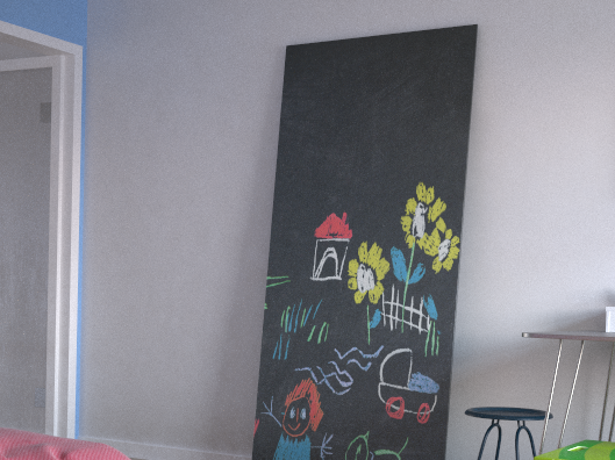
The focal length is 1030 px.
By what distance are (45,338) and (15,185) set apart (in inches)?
33.2

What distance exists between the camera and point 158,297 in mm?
5247

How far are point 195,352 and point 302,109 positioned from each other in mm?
1307

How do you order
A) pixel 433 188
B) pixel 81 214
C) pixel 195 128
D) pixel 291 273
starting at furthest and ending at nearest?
1. pixel 81 214
2. pixel 195 128
3. pixel 291 273
4. pixel 433 188

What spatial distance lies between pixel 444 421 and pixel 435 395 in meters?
0.11

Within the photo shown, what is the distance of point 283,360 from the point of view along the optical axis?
461cm

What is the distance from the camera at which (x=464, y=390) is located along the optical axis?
14.1ft

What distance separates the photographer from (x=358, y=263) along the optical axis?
448 centimetres

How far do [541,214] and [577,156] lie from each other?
27cm

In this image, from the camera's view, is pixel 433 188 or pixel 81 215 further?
pixel 81 215

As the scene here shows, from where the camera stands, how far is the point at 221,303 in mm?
5032

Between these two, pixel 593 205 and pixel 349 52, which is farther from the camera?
pixel 349 52

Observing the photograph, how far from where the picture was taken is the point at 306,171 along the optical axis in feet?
15.5

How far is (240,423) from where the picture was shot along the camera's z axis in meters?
4.92

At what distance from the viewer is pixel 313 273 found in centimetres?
460

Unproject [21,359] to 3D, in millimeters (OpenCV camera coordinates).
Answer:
(-1530, 698, 5572)

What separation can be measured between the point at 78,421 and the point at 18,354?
488 millimetres

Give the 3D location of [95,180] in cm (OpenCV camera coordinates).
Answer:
(-110, -25, 553)

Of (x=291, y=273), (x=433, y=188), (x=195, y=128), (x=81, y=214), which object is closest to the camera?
(x=433, y=188)

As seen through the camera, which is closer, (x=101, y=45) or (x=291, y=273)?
(x=291, y=273)

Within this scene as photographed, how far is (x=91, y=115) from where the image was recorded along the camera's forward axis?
5.58m

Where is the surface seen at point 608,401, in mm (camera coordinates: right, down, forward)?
(1191, 675, 3970)

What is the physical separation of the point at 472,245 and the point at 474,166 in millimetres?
333
